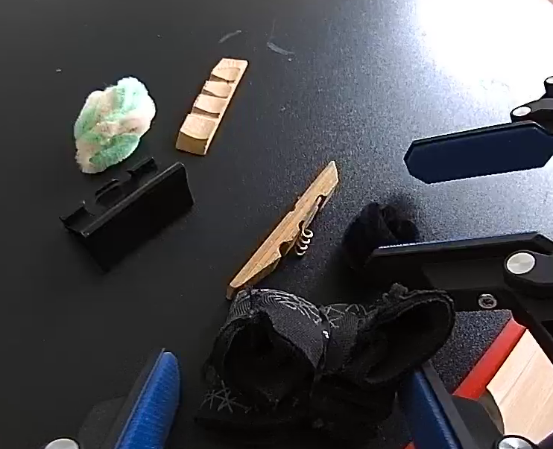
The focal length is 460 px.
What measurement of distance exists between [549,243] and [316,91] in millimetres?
131

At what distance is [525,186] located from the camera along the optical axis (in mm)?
191

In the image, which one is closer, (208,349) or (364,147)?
(208,349)

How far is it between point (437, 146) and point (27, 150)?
156 mm

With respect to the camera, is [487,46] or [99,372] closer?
[99,372]

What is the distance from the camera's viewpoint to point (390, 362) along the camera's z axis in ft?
0.34

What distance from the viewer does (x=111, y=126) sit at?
154 mm

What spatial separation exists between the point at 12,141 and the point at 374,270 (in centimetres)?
14.7

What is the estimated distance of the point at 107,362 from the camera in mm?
124

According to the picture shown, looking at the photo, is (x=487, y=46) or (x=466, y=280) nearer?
(x=466, y=280)

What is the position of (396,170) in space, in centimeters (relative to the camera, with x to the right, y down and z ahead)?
(4.8, -2.2, 18.1)

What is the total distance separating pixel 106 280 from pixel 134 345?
0.94 inches

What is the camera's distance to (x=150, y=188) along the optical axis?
0.14 metres

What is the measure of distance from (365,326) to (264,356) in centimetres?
2.5

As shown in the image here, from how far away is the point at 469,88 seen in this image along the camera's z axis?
22.4 cm

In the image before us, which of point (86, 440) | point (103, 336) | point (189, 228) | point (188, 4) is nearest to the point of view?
point (86, 440)

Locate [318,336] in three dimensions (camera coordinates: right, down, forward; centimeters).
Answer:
(1.0, 2.6, 10.5)

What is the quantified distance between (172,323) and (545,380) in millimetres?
728

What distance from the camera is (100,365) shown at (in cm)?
12.3

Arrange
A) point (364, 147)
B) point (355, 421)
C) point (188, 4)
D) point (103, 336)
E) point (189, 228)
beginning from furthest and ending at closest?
point (188, 4) → point (364, 147) → point (189, 228) → point (103, 336) → point (355, 421)

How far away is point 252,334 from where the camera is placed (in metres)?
0.10

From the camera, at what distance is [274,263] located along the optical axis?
14.2 centimetres

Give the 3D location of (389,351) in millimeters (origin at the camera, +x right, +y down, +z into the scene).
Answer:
(27, 30, 104)
